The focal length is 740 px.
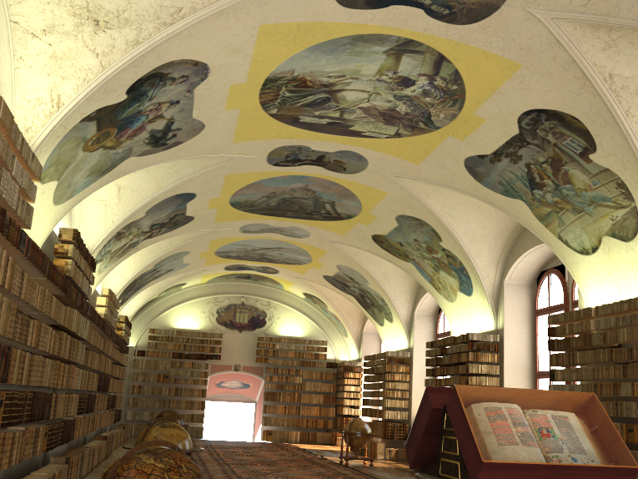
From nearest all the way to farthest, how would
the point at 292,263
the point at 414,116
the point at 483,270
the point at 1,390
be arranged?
1. the point at 1,390
2. the point at 414,116
3. the point at 483,270
4. the point at 292,263

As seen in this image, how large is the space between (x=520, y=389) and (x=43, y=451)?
10068 mm

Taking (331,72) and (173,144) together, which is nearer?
(331,72)

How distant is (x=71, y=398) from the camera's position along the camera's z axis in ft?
52.9

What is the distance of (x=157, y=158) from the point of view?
601 inches

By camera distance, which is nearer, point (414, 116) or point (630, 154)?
point (630, 154)

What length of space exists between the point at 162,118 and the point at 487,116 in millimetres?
5936

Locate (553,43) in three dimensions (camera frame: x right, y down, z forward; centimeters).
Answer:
(350, -292, 1089)

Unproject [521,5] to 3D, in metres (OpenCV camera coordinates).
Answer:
(2.85, -3.29, 10.27)

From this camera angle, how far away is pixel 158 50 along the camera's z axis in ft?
35.0

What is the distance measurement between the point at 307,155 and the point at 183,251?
10480mm

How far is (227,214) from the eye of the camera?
74.7 ft

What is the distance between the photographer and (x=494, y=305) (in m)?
20.1

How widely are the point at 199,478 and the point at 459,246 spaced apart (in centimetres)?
1507

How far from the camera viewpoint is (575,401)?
5999 mm

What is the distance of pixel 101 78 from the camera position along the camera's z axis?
34.5 feet

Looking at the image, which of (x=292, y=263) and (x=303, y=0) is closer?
(x=303, y=0)

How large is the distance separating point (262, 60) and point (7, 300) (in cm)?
553

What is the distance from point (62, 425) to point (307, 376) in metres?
21.0

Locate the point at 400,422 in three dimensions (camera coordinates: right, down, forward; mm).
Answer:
(2997, 6697, 27102)

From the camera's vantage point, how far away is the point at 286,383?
36.0 meters

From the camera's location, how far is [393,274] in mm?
26742

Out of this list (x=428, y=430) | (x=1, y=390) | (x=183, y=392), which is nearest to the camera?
(x=428, y=430)
